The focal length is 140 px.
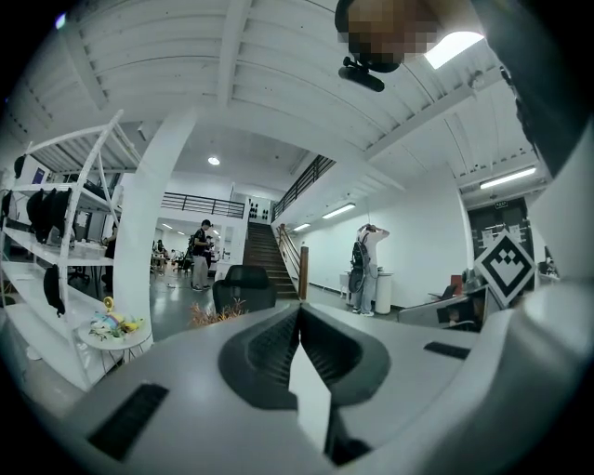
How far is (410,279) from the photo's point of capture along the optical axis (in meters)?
2.05

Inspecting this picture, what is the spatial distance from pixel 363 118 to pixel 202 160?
6331 mm

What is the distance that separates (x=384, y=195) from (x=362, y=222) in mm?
835

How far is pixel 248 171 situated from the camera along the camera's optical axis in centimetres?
588.2

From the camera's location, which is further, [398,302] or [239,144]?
[239,144]

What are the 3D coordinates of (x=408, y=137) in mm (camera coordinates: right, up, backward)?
(1329, 1204, -1195)

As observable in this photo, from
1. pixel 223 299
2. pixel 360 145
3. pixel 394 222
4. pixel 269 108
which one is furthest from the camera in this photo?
pixel 394 222

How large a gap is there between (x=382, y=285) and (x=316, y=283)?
2765 millimetres

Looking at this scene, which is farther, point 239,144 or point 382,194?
point 239,144

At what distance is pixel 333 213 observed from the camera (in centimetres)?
345.0

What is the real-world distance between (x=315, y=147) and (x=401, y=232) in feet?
7.19

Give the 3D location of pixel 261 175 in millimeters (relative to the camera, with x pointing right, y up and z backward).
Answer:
(-1631, 2882, -6073)

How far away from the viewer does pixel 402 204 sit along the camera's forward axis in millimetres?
2343

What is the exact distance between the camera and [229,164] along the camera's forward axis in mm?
5344

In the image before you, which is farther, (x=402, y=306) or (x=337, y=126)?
(x=402, y=306)

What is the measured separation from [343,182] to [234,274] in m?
2.47

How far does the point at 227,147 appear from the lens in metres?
4.46

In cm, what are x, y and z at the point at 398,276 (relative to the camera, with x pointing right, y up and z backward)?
(191.8, -74.1, -227.0)

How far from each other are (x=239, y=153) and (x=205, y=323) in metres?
6.12

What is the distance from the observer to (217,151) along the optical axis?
4550mm

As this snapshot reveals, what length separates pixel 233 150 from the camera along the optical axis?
4.66 meters

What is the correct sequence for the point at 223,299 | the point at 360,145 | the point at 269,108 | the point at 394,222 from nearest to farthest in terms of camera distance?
1. the point at 223,299
2. the point at 269,108
3. the point at 360,145
4. the point at 394,222

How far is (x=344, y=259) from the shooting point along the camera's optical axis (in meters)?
3.67
